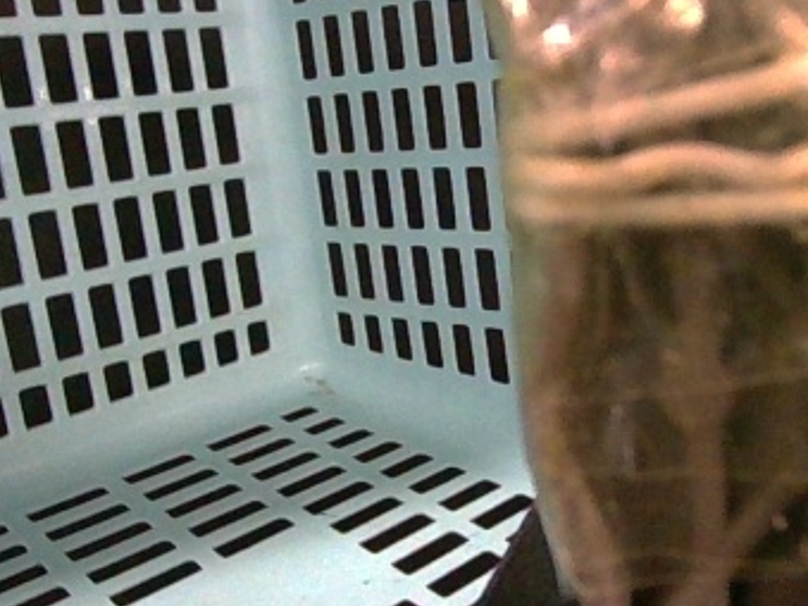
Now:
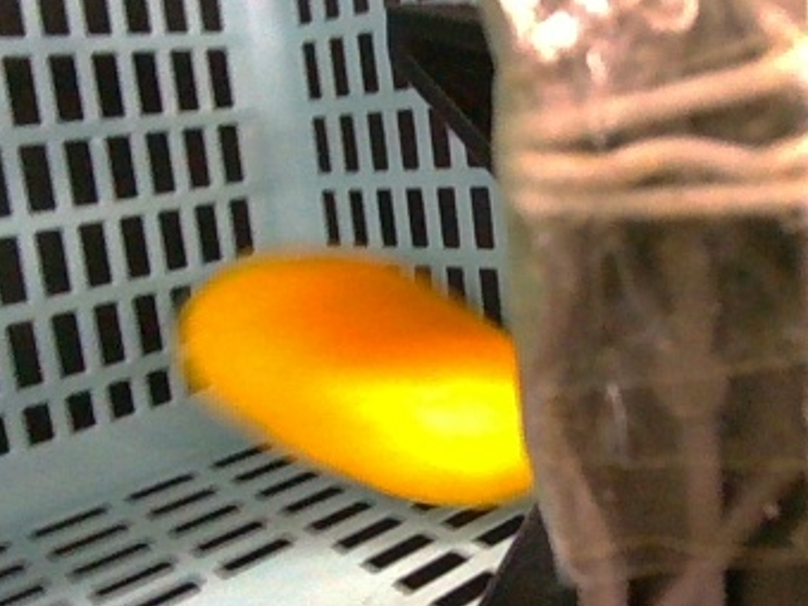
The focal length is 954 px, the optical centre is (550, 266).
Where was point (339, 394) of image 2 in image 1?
moved
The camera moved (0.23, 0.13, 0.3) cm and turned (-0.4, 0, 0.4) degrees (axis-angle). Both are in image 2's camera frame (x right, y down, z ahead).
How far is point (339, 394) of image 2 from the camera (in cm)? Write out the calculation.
In image 1: it moved, so can't triangulate
Estimated depth ≈ 25.2 cm
